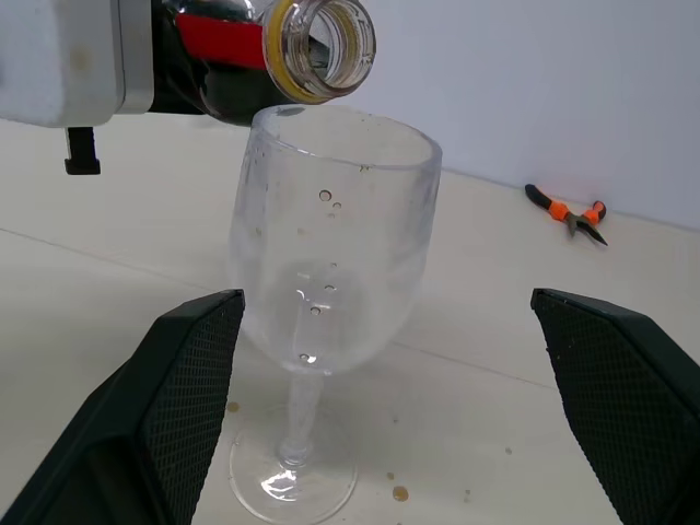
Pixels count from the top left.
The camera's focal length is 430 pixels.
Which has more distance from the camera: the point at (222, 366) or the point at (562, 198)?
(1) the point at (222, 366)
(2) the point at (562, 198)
(2)
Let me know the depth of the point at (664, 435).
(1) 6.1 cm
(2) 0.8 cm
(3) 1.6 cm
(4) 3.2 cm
(1)
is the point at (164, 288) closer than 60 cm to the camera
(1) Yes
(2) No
(1)
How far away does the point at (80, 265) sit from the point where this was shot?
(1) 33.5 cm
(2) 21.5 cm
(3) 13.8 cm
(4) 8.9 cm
(1)
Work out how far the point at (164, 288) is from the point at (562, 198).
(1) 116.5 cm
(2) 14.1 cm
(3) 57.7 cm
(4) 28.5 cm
(3)
